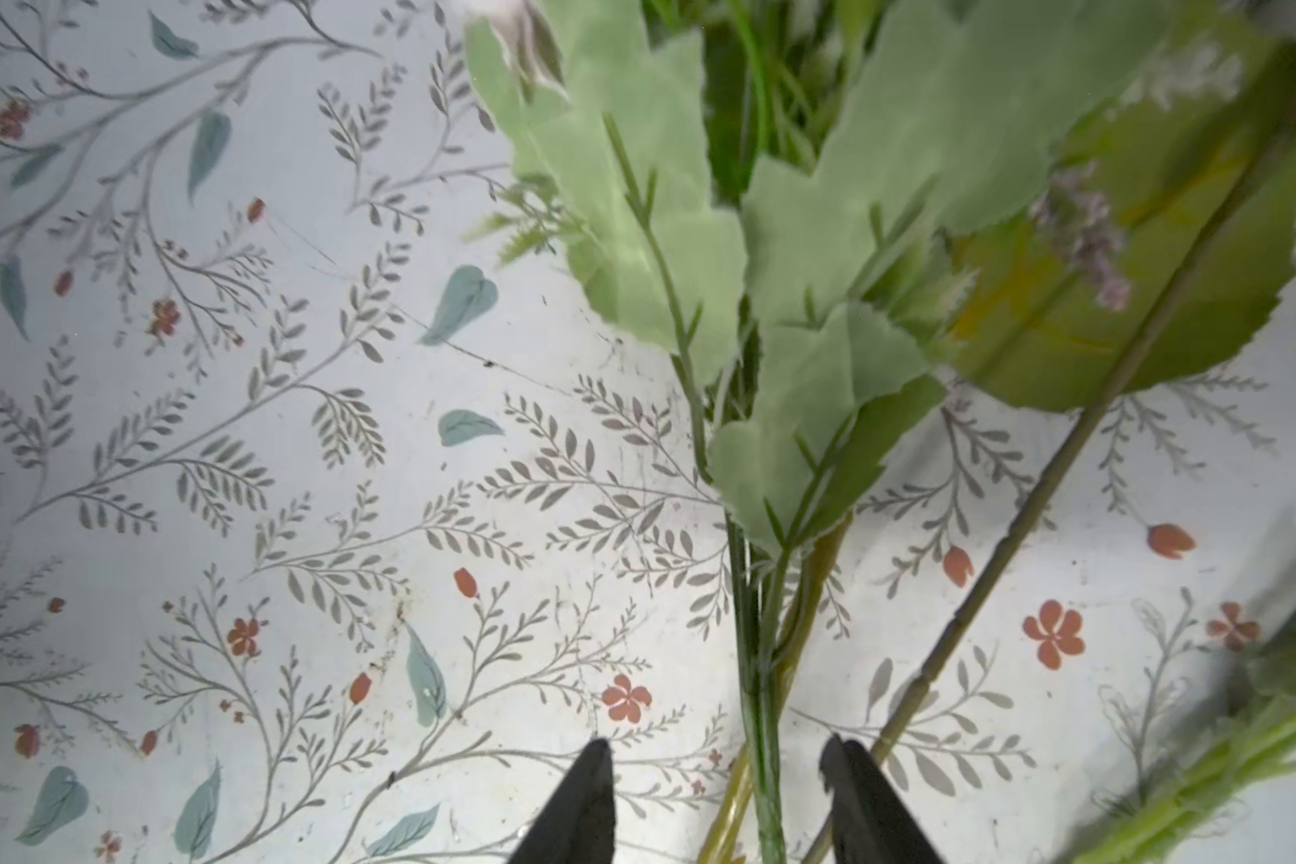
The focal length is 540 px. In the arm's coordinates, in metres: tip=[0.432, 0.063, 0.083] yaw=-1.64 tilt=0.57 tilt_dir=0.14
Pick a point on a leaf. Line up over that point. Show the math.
Leaf: at (467, 299)
Spot straight below the gripper: (749, 661)
Gap right in the image ≈ -0.094 m
Gap up in the image ≈ 0.110 m
Image right, in the arm's axes = (cos(yaw), sin(yaw)) = (cos(-1.64), sin(-1.64)) = (-0.069, -0.998)
Image up, in the arm's axes = (-sin(yaw), cos(yaw)) = (0.998, -0.069)
Move = gap right × image right + gap up × image up = -0.094 × (-0.069, -0.998) + 0.110 × (0.998, -0.069) = (0.116, 0.086) m
New position = tip + move = (0.432, 0.063) + (0.116, 0.086) = (0.548, 0.149) m
Length of the move = √(0.116² + 0.086²) = 0.144 m
Lined up already (within 0.02 m)? 0.144 ≥ 0.02, so no
